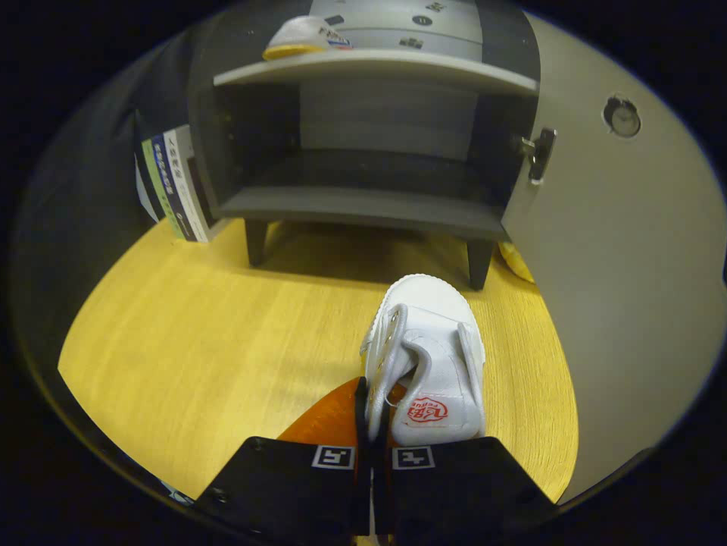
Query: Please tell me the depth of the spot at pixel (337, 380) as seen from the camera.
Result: Approximately 0.248 m
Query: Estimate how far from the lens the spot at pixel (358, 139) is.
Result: Approximately 0.425 m
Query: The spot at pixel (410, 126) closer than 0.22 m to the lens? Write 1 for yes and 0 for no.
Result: 0
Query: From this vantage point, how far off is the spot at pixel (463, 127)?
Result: Approximately 0.374 m
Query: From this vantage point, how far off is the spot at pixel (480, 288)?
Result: Approximately 0.367 m
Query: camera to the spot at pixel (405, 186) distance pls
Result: Approximately 0.341 m
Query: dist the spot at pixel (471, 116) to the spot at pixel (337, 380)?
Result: Approximately 0.561 m
